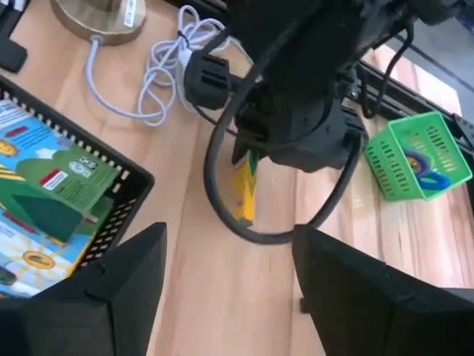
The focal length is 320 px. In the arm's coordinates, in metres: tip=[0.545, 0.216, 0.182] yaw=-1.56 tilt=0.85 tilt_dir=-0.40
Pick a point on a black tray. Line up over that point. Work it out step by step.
Black tray: at (106, 214)
Where the gripper would land: (126, 281)
Offset right in the picture ≈ -0.027 m
Offset up in the picture ≈ 0.046 m
Picture right, in the arm's axes = (cos(yaw), sin(yaw)) = (cos(-1.56), sin(-1.56)) = (0.011, -1.000)
Picture up, in the arm's axes = (-sin(yaw), cos(yaw)) = (1.000, 0.011)
Move = offset right × picture right + offset up × picture up = -0.027 × (0.011, -1.000) + 0.046 × (1.000, 0.011) = (0.046, 0.028) m
New position = tip + move = (0.545, 0.216) + (0.046, 0.028) = (0.591, 0.244) m
Length of the move = √(0.046² + 0.028²) = 0.054 m
Lined up to begin with (within 0.02 m)? 0.054 ≥ 0.02, so no
